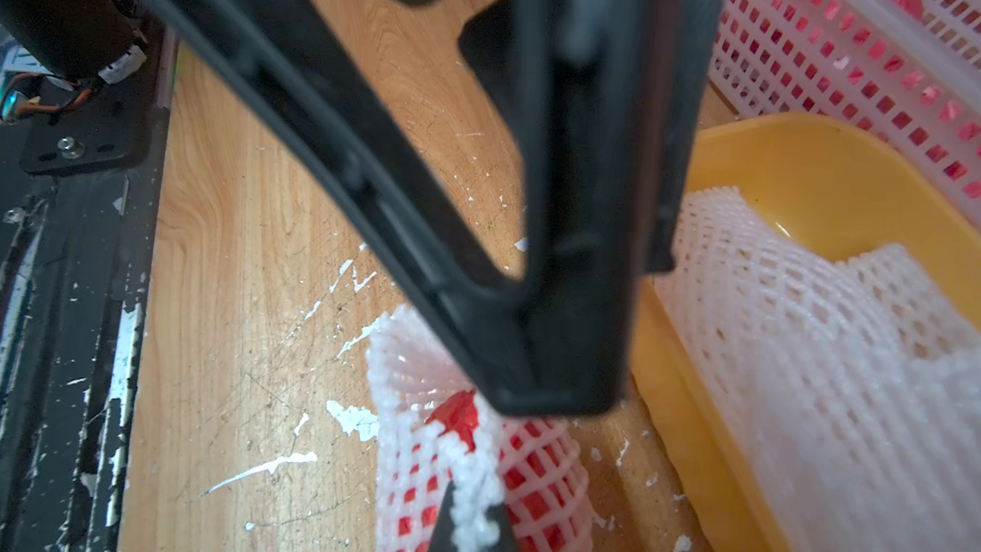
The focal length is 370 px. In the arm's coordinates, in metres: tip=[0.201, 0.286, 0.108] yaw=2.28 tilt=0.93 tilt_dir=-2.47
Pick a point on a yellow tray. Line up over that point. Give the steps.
Yellow tray: at (810, 162)
Where the gripper would land: (475, 498)
Error right in the image ≈ 0.185 m
Error up in the image ≈ 0.152 m
Image right, in the arm's axes = (cos(yaw), sin(yaw)) = (cos(2.28), sin(2.28)) = (-0.651, 0.759)
Image up, in the arm's axes = (-sin(yaw), cos(yaw)) = (-0.759, -0.651)
Move = error right · image right + error up · image up = 0.185 · (-0.651, 0.759) + 0.152 · (-0.759, -0.651) = (-0.236, 0.041) m
New position = tip + move = (0.201, 0.286) + (-0.236, 0.041) = (-0.035, 0.327) m
Distance to move = √((-0.236)² + 0.041²) = 0.240 m
Lined up to begin with (within 0.02 m)? 0.240 ≥ 0.02, so no
